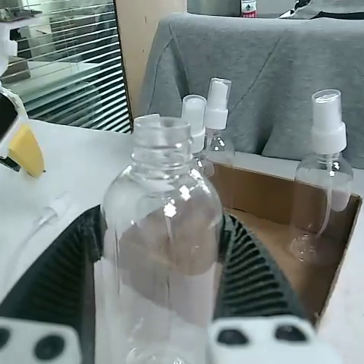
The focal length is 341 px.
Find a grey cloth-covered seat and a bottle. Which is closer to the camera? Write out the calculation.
Grey cloth-covered seat: pixel (280, 68), depth ≈ 38.7 cm
Bottle: pixel (160, 250), depth ≈ 12.2 cm
Depths: 12.2 < 38.7
Answer: bottle
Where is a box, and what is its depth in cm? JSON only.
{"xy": [268, 199], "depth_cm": 32.9}
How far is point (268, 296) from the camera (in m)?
0.090
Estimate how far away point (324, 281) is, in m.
0.294
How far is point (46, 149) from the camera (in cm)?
64.1
